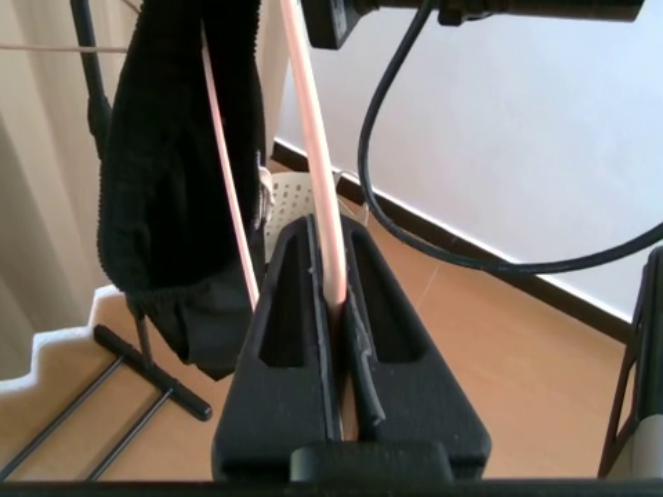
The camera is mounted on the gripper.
The distance from the camera to the surface at (655, 122) comes out to 114.3 cm.
The vector from the surface at (7, 332) to the surface at (655, 203) has a length of 164.6 cm.
Checking the surface at (100, 374) against the surface at (7, 332), the farther from the camera turns out to be the surface at (100, 374).
